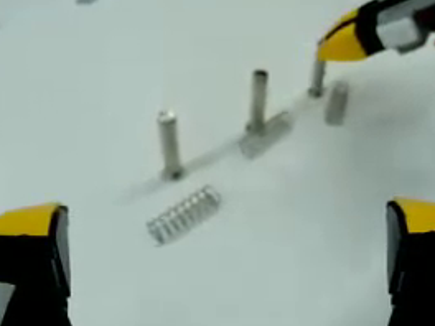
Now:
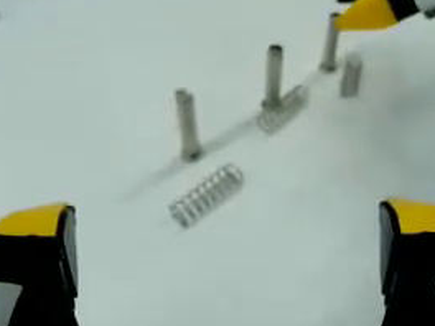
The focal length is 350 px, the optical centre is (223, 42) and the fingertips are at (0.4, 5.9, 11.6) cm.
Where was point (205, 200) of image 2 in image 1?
[182, 219]
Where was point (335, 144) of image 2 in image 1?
[318, 167]
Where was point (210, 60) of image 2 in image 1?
[197, 80]
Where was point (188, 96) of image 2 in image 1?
[171, 118]
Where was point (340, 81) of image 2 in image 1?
[325, 107]
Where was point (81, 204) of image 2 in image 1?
[72, 205]
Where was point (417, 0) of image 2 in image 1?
[383, 40]
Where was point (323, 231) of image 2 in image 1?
[301, 254]
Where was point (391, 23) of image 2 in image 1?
[364, 57]
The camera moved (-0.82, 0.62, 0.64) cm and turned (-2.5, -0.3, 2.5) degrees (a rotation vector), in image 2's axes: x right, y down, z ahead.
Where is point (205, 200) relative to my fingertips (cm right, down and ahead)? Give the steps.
Match in image 1: (182, 219)
Lens distortion: too large to triangulate
Depth by eye ≈ 20.9 cm
Right of the camera ≈ -1.1 cm
Down from the camera ≈ 10.2 cm
Offset = (right, down, depth) - fingertips = (-1.1, 10.2, 20.9) - (0.4, 5.9, 11.6) = (-1.5, 4.3, 9.3) cm
If I closed now, would that point be between the fingertips? no
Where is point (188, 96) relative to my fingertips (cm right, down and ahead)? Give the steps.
Match in image 1: (171, 118)
Lens distortion: small
Corrected for the turn = (171, 118) rotated by (2.5, 0.3, -2.5) degrees = (176, 104)
Shift in x = 176 - 188 = -12 px
Pixels from centre = 176 - 223 = -47 px
Depth = (focal length * move right - pixels from centre * move ahead) / shift = (350 * (-0.82) - (-47) * 0.64) / (-12) = (-287 - (-30.08)) / (-12) = -256.92 / (-12) = 21.4 cm
Right of the camera = (x - centre x) * depth / focal length = (188 - 223) * 21.4 / 350 = -2.1 cm
Down from the camera = (y - centre y) * depth / focal length = (96 - 42) * 21.4 / 350 = 3.3 cm
Offset = (right, down, depth) - fingertips = (-2.1, 3.3, 21.4) - (0.4, 5.9, 11.6) = (-2.5, -2.6, 9.8) cm
If I closed now, would that point be between the fingertips? no
